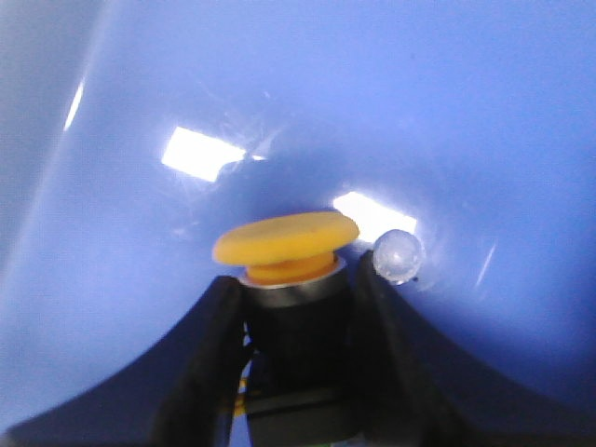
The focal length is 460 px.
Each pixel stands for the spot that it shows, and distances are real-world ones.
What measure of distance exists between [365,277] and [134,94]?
83 millimetres

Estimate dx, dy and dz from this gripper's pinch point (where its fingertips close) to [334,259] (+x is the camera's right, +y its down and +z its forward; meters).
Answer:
(0.010, -0.019, 0.003)

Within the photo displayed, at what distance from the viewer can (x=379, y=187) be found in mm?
134

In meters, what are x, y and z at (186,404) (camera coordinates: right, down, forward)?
(-0.015, 0.026, 0.060)

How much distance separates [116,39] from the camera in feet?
0.42

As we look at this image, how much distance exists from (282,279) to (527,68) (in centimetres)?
9.2

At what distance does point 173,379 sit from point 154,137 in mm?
84

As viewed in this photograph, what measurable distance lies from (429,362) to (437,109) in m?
0.08

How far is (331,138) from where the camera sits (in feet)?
0.44

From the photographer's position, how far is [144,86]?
5.22 inches

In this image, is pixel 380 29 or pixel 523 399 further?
pixel 380 29

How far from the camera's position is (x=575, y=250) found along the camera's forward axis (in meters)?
0.13

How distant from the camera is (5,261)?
13.2 cm

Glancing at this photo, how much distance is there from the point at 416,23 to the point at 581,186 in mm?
66

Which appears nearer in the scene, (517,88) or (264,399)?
(264,399)

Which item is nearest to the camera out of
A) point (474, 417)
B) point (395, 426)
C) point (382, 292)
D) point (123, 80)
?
point (474, 417)

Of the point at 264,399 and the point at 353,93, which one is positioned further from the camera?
the point at 353,93

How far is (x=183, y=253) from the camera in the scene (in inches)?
5.36

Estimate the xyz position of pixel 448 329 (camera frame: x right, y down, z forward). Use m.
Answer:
(0.044, 0.036, 0.135)

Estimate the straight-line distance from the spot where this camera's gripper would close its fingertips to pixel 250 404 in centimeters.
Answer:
2.0

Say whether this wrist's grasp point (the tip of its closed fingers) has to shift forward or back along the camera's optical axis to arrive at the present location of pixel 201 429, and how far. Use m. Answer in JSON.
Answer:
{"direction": "back", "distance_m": 0.050}

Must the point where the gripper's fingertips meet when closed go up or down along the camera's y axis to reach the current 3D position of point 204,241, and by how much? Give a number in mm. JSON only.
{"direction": "up", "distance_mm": 22}

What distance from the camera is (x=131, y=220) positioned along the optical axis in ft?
0.45

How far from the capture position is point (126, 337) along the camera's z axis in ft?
0.45

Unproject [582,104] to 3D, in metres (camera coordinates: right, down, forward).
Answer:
(0.081, -0.029, 0.132)

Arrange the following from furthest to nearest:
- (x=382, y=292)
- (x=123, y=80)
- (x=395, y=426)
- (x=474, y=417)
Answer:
(x=123, y=80) → (x=382, y=292) → (x=395, y=426) → (x=474, y=417)

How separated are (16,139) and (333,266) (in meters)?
0.09
